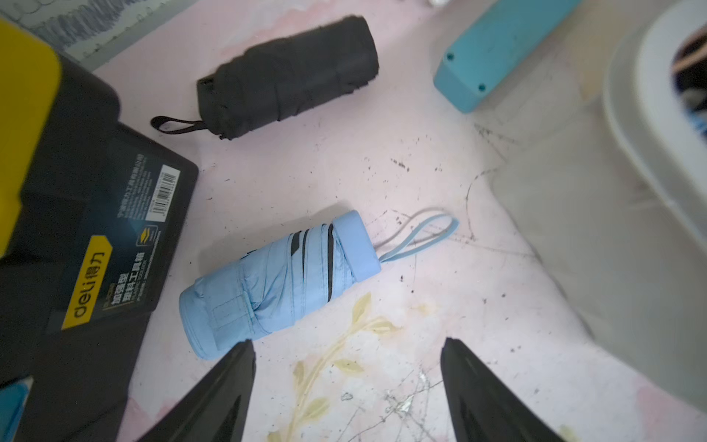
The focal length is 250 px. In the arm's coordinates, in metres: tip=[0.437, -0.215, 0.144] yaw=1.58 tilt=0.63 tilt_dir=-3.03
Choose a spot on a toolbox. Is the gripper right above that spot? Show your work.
Toolbox: at (77, 229)
Going straight down, the gripper lands at: (359, 300)
Gap right in the image ≈ -0.152 m
Gap up in the image ≈ 0.049 m
Image right, in the arm's axes = (cos(yaw), sin(yaw)) = (cos(1.58), sin(1.58)) = (-0.009, 1.000)
Image up, in the arm's axes = (-sin(yaw), cos(yaw)) = (-1.000, -0.009)
Move = gap right × image right + gap up × image up = -0.152 × (-0.009, 1.000) + 0.049 × (-1.000, -0.009) = (-0.048, -0.152) m
New position = tip + move = (0.437, -0.215) + (-0.048, -0.152) = (0.389, -0.367) m
Length of the move = √((-0.048)² + (-0.152)²) = 0.159 m
Lined up (within 0.02 m)? 0.159 ≥ 0.02, so no
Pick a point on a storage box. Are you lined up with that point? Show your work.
Storage box: at (639, 99)
Going straight down, the gripper lands at: (359, 300)
Gap right in the image ≈ 0.097 m
Gap up in the image ≈ 0.081 m
Image right, in the arm's axes = (cos(yaw), sin(yaw)) = (cos(1.58), sin(1.58)) = (-0.009, 1.000)
Image up, in the arm's axes = (-sin(yaw), cos(yaw)) = (-1.000, -0.009)
Move = gap right × image right + gap up × image up = 0.097 × (-0.009, 1.000) + 0.081 × (-1.000, -0.009) = (-0.082, 0.096) m
New position = tip + move = (0.437, -0.215) + (-0.082, 0.096) = (0.355, -0.119) m
Length of the move = √((-0.082)² + 0.096²) = 0.126 m
Lined up (within 0.02 m)? 0.126 ≥ 0.02, so no
